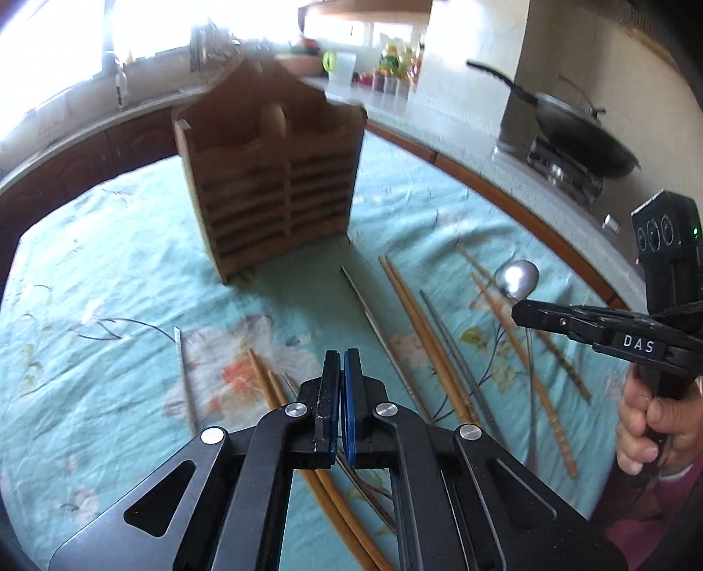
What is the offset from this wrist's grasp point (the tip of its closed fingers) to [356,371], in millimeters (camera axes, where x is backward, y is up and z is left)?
(30, 3, -7)

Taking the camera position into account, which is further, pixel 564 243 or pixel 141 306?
pixel 564 243

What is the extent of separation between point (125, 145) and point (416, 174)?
1099 millimetres

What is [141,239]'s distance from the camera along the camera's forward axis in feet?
0.804

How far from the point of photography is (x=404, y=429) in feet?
0.225

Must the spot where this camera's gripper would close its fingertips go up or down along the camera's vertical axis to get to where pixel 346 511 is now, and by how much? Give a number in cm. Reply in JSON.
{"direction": "down", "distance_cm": 9.3}

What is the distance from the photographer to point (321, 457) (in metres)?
0.067

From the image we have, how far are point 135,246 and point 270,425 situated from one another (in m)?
0.277

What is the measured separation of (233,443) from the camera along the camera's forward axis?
0.067m

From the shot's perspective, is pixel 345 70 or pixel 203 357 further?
pixel 345 70

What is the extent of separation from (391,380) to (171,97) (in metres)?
1.249

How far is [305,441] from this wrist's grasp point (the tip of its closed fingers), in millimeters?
61

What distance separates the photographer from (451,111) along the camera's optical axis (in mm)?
669

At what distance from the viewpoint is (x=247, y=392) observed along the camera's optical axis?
162mm

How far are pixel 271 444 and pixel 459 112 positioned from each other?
35.99 inches

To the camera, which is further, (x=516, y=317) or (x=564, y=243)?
(x=564, y=243)

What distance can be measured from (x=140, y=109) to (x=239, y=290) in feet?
3.525

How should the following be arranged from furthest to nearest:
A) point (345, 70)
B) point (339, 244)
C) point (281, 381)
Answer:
point (345, 70) > point (339, 244) > point (281, 381)

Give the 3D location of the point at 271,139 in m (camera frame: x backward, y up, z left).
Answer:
(-0.160, 0.101, 0.045)

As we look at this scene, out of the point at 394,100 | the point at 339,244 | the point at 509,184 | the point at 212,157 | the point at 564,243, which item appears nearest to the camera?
the point at 212,157

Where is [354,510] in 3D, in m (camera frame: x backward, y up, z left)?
(-0.119, -0.129, -0.009)

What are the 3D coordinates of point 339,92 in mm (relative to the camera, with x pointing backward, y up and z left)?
(-734, 655, -4)

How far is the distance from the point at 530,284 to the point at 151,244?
0.354 meters

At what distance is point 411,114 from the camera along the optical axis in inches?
22.83

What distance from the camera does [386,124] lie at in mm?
540

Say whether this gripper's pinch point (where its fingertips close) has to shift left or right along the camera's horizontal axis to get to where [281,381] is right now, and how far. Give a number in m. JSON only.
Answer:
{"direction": "left", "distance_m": 0.037}

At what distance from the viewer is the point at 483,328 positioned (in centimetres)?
21.7
